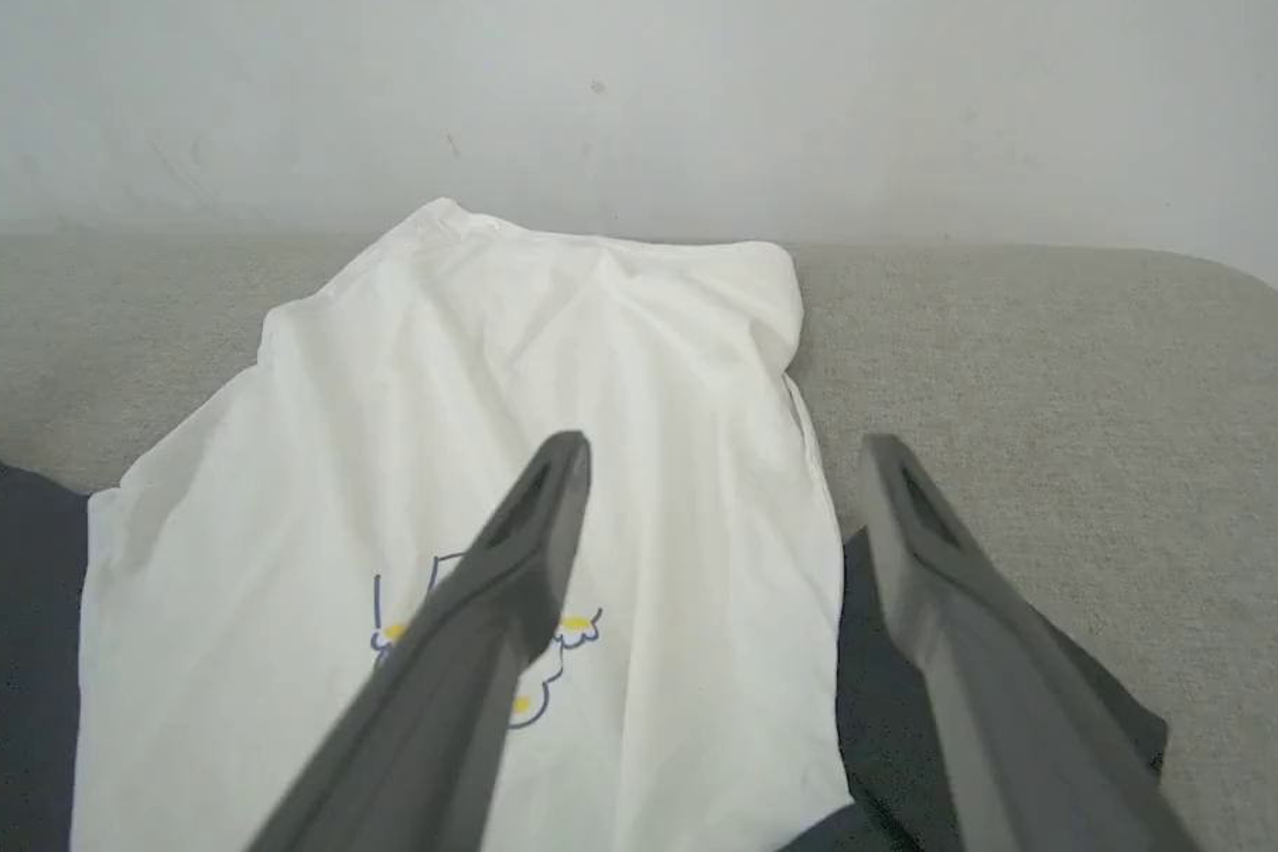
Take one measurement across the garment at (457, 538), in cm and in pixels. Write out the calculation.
Physical size: about 29.4 cm
Opposite edges: (89, 538), (839, 538)
Apparent size = 839 - 89 = 750 px
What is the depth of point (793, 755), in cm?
20.3
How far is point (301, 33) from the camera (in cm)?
49.8
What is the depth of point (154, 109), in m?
0.552
